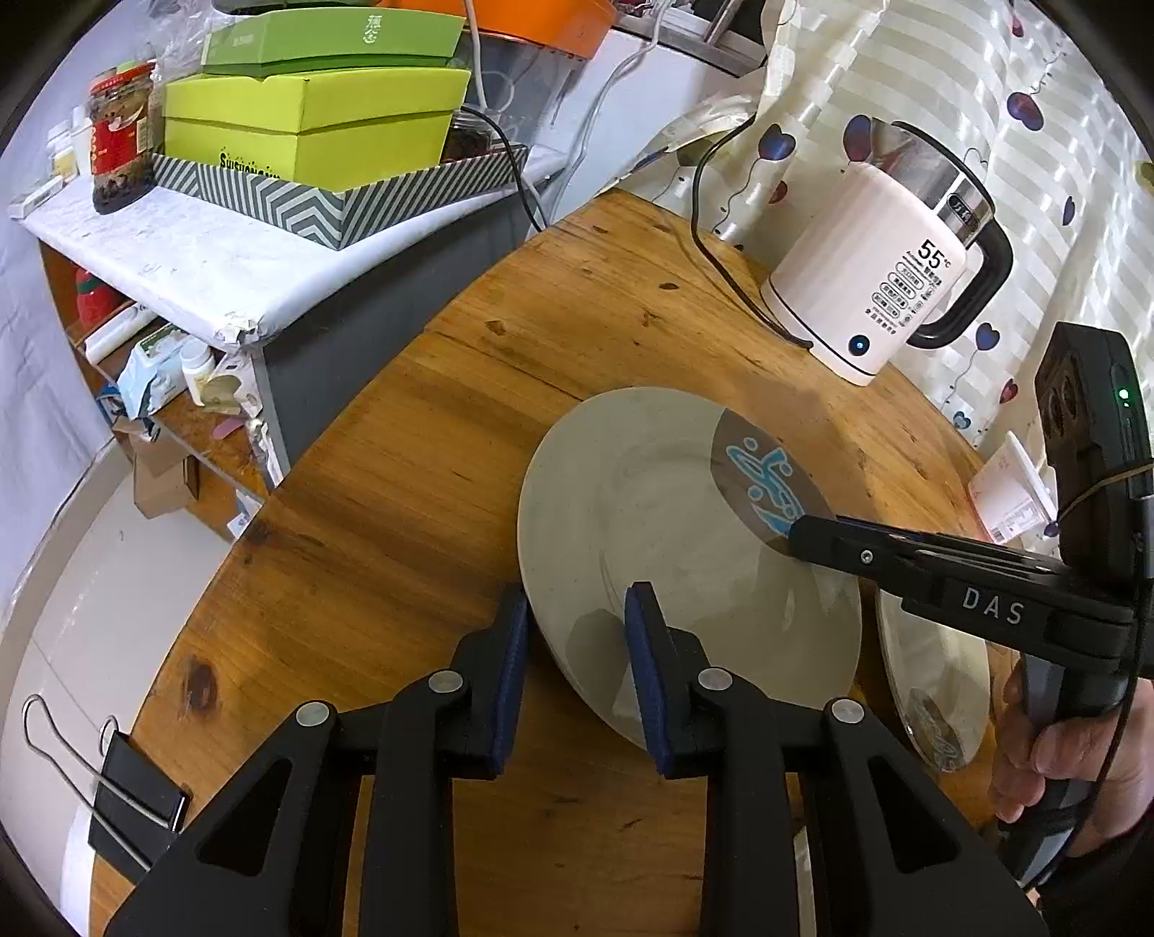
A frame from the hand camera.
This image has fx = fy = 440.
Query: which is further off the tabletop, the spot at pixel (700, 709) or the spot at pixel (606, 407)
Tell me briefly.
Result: It's the spot at pixel (700, 709).
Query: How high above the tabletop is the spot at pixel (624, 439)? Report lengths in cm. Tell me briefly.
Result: Its height is 1.6 centimetres.
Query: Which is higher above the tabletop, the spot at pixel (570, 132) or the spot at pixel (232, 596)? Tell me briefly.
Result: It's the spot at pixel (570, 132).
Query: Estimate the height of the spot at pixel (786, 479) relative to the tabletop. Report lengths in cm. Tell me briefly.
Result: Its height is 1.8 centimetres.
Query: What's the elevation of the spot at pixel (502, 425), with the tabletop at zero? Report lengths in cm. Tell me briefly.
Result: It's 0.0 centimetres up.
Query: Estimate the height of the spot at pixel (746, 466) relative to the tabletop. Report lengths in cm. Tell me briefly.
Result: Its height is 1.5 centimetres.
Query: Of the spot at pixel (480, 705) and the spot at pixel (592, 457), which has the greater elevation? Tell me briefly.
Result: The spot at pixel (480, 705) is higher.
